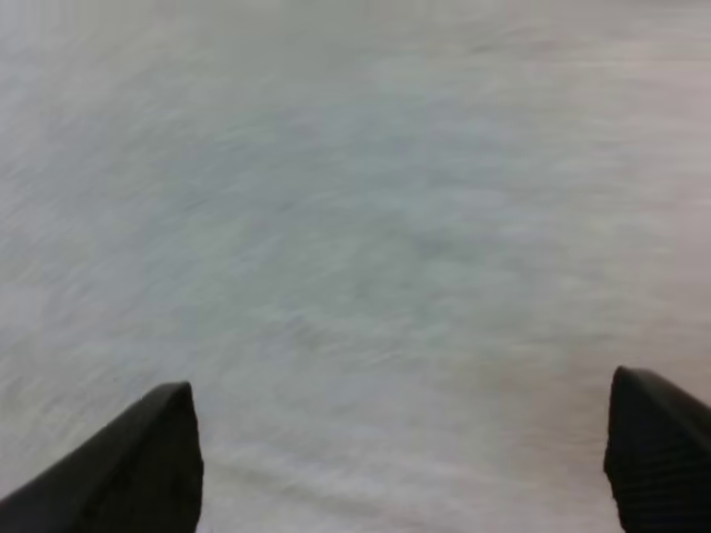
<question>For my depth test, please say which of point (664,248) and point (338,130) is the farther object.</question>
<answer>Point (338,130).</answer>
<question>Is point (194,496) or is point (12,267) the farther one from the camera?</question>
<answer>Point (12,267).</answer>
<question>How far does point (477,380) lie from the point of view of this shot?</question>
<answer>0.344 metres.</answer>
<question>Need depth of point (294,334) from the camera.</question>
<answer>0.374 metres.</answer>
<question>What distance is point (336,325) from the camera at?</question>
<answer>0.370 metres.</answer>
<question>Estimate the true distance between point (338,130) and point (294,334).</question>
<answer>0.126 metres.</answer>
